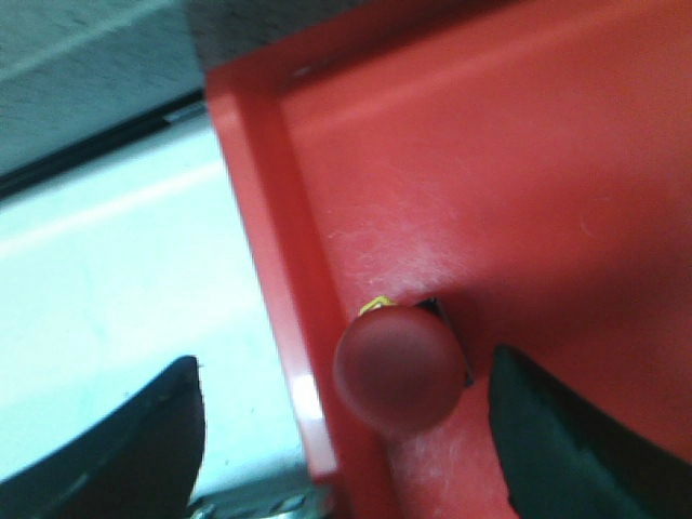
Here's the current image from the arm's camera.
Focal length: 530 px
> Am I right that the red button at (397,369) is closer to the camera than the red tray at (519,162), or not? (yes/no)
Yes
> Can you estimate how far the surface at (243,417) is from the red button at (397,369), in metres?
0.118
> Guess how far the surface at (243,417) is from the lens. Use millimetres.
243
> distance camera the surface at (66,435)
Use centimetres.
26.4
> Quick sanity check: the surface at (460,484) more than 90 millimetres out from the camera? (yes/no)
Yes
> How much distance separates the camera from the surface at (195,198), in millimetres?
259
